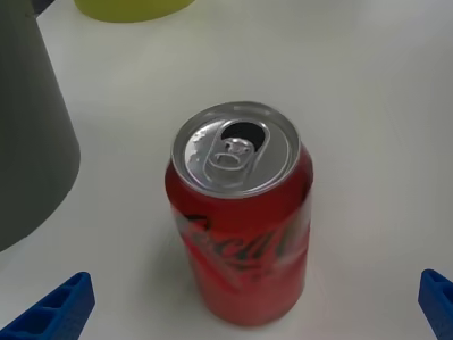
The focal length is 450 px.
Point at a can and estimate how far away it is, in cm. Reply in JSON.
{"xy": [238, 196], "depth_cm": 17.3}
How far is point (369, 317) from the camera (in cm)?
26.3
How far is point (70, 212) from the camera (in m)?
0.322
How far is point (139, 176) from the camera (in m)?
0.342
